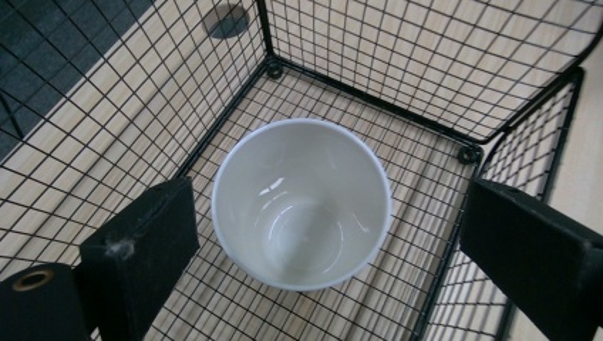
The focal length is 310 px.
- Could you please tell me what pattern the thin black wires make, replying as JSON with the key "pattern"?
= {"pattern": "grid"}
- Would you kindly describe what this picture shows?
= A plain white cup sits inside a black wire basket on a light wood-grain surface, with two dark gripper fingers on either side of it.
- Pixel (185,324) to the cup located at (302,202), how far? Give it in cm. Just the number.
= 11.5
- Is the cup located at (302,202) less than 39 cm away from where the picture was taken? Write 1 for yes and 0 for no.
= 1
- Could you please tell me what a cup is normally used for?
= A cup is normally used for holding drinks.
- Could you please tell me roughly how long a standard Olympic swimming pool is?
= A standard Olympic swimming pool is 50 metres long.
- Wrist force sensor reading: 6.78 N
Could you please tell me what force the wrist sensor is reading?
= The wrist force sensor is reading 6.78 N.
